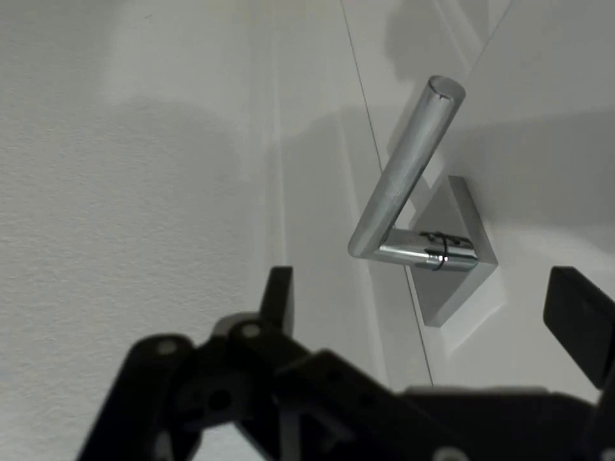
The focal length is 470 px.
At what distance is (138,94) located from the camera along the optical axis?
60.9cm

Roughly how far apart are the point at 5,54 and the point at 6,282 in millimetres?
335

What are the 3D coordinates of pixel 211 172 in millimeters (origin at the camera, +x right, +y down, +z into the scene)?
(-110, -67, 550)

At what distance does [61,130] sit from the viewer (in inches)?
21.06

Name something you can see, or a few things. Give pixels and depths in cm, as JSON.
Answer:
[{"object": "handle", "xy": [406, 169], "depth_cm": 23.6}]

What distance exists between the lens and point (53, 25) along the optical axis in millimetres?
655

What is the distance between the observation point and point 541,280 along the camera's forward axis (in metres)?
0.26

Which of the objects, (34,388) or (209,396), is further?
(34,388)

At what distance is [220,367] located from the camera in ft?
0.37

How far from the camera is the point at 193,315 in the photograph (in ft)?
1.41

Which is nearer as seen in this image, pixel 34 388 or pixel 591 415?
pixel 591 415

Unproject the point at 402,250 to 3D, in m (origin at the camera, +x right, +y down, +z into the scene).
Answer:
(0.058, 0.012, 0.282)

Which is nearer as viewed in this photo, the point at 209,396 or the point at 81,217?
the point at 209,396

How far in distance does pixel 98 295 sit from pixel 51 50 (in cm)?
37.6

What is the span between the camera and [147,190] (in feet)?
1.67

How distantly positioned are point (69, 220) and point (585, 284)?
45.2 centimetres

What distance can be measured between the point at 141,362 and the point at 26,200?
435 mm

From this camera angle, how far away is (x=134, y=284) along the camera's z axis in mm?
437
